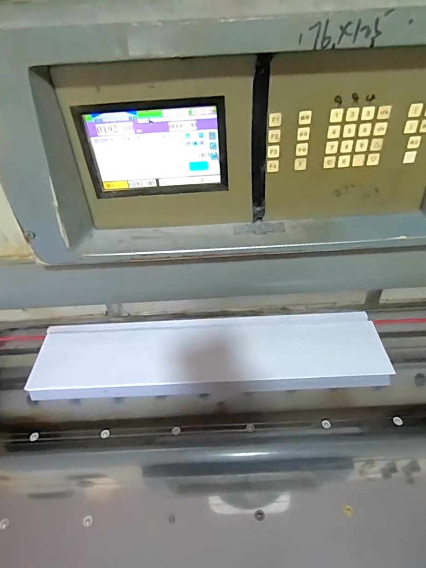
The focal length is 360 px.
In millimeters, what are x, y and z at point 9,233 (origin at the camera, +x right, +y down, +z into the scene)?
(-272, -68, 485)

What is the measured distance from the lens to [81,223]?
45.9 centimetres

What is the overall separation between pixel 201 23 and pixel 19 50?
0.172 meters

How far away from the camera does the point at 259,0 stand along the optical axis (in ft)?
1.135

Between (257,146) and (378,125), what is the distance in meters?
0.141

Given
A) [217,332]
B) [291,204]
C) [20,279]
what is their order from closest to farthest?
[291,204] < [20,279] < [217,332]

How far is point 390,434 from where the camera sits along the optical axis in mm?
1036

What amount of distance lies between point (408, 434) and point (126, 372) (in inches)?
34.10

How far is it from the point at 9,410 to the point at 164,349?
0.516 meters

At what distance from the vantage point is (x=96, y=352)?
81.3cm

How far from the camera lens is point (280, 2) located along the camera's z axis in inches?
13.66

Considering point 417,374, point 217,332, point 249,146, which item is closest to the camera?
point 249,146

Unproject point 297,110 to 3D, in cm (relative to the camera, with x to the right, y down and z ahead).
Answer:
(9.4, -19.3, 40.1)

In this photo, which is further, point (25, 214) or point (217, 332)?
point (217, 332)

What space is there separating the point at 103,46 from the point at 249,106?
15.6cm

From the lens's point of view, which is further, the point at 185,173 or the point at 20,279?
the point at 20,279

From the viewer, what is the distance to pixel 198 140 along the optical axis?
16.77 inches

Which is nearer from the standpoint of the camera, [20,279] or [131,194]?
[131,194]

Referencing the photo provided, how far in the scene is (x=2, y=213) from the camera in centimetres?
46.5

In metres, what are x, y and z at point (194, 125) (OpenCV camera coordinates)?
(-0.021, -0.182, 0.416)

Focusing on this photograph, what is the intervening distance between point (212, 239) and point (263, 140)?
13.5cm

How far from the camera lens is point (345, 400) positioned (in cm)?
97.1

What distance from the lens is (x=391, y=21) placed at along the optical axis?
33.4cm
